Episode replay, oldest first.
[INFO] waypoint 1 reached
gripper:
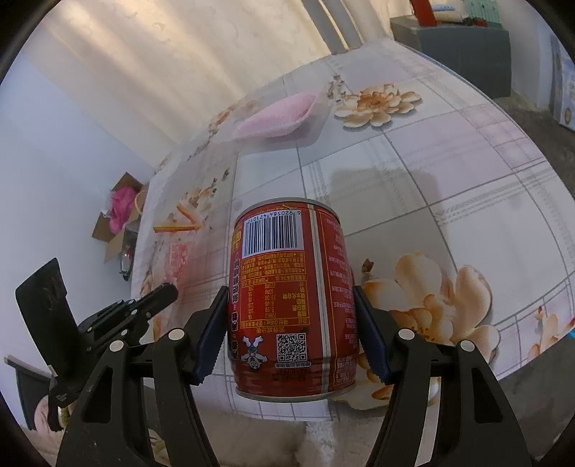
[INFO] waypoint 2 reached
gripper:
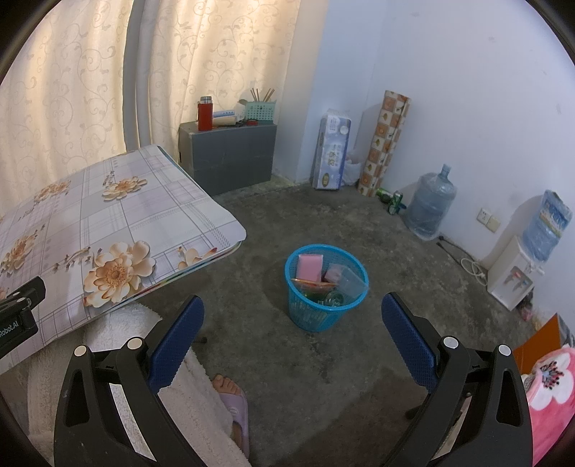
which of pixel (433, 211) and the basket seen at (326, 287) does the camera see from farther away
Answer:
pixel (433, 211)
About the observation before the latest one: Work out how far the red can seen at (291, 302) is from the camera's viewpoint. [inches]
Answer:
3.3
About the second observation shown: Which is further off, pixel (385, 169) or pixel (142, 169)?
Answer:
pixel (385, 169)
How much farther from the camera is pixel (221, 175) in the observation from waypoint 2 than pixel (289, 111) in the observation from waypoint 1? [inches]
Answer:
37.3
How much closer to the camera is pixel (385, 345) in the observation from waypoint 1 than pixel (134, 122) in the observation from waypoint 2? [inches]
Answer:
29.2
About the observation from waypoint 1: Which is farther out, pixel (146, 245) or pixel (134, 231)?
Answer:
pixel (134, 231)
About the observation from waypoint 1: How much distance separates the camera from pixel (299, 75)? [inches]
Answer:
13.8
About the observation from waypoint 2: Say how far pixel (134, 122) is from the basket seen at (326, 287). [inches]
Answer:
47.5
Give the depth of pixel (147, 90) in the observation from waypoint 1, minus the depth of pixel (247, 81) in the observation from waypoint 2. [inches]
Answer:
-16.5
